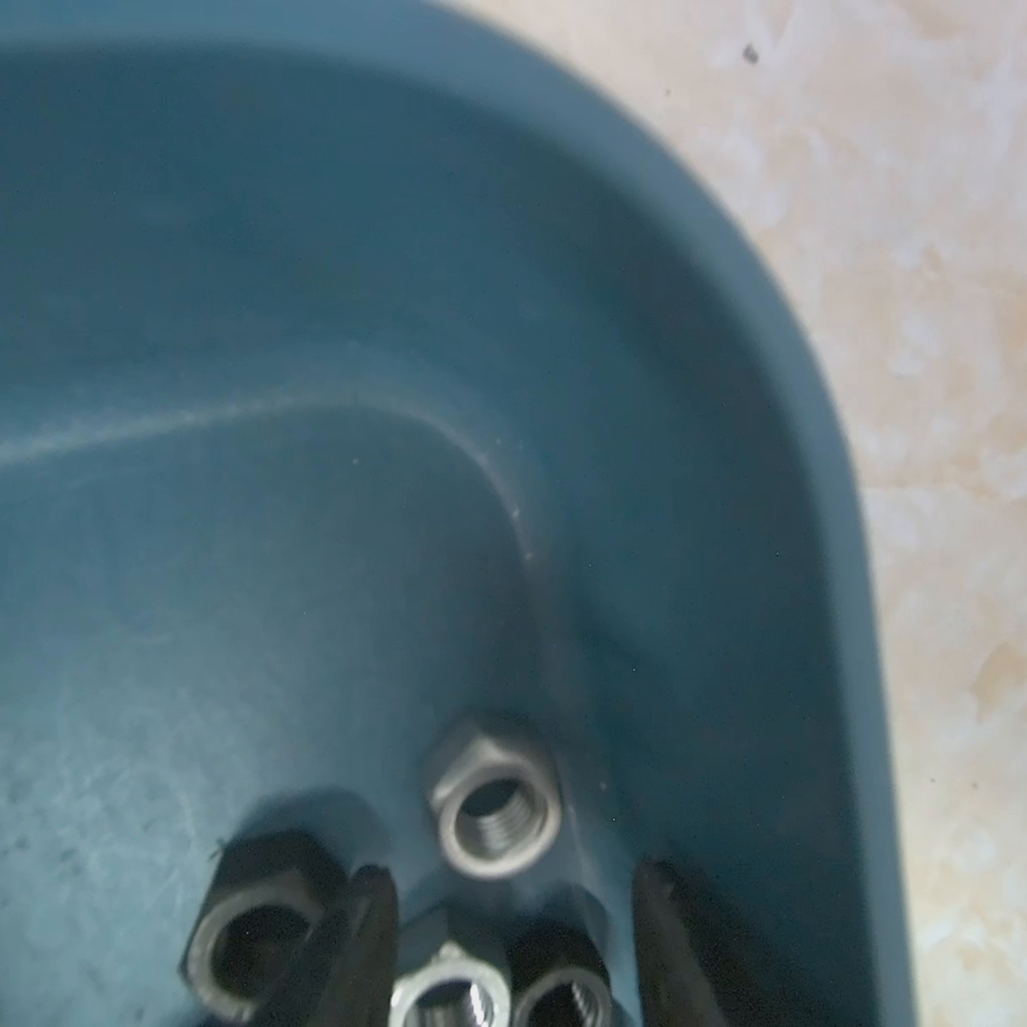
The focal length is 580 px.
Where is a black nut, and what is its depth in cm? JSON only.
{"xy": [560, 975], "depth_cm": 11.6}
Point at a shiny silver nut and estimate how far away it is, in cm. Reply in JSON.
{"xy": [452, 989], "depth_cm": 11.3}
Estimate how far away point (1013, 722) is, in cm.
15.2
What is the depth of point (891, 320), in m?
0.131
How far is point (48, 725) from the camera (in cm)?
9.6
